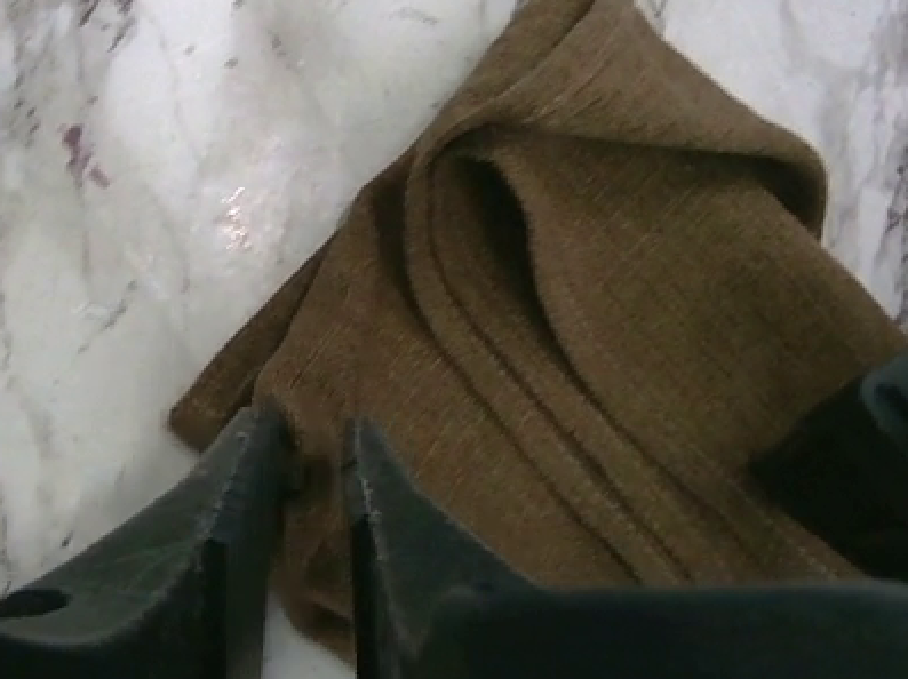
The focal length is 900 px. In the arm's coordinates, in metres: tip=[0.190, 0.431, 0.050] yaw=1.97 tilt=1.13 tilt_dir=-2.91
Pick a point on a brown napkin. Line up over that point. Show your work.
Brown napkin: at (582, 302)
Where the gripper would land: (272, 452)
Gap right in the picture: about 0.070 m
Gap up in the picture: about 0.034 m
Picture right, in the arm's axes = (cos(yaw), sin(yaw)) = (cos(1.97), sin(1.97)) = (-0.389, 0.921)
Picture up, in the arm's axes = (-sin(yaw), cos(yaw)) = (-0.921, -0.389)
Move = gap right * picture right + gap up * picture up = 0.070 * (-0.389, 0.921) + 0.034 * (-0.921, -0.389) = (-0.059, 0.051) m
New position = tip + move = (0.190, 0.431) + (-0.059, 0.051) = (0.131, 0.482) m
Length of the move = sqrt((-0.059)^2 + 0.051^2) = 0.078 m
Lined up to begin with (within 0.02 m)? 0.078 >= 0.02, so no
